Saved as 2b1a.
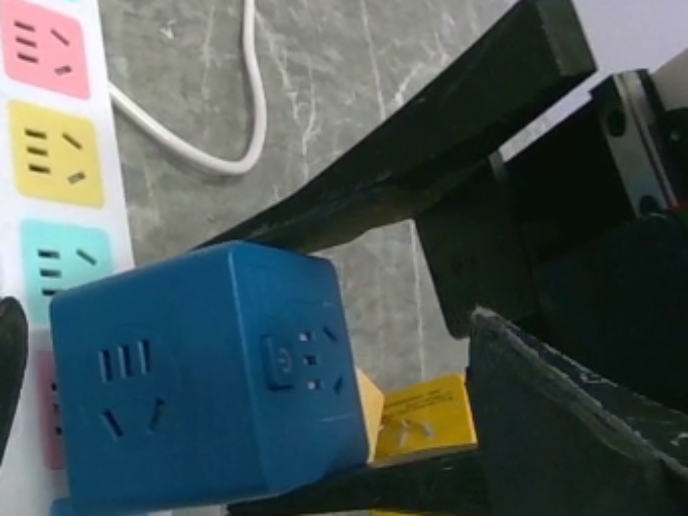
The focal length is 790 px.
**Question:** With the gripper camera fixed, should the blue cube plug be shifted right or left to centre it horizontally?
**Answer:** right

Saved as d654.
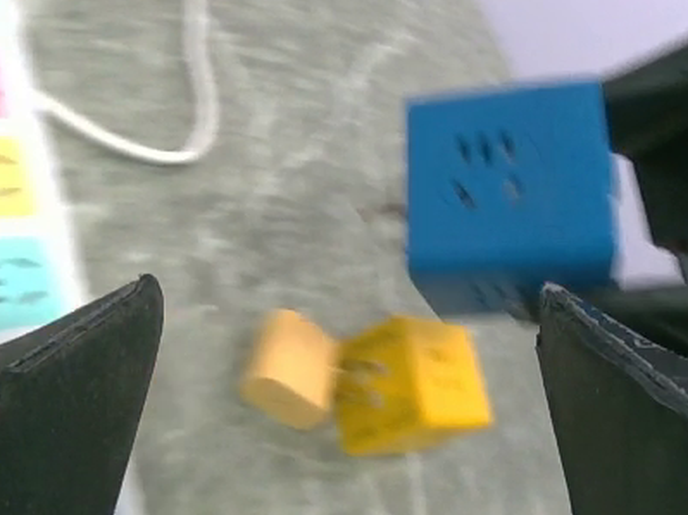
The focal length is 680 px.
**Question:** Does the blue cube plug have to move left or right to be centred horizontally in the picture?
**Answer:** left

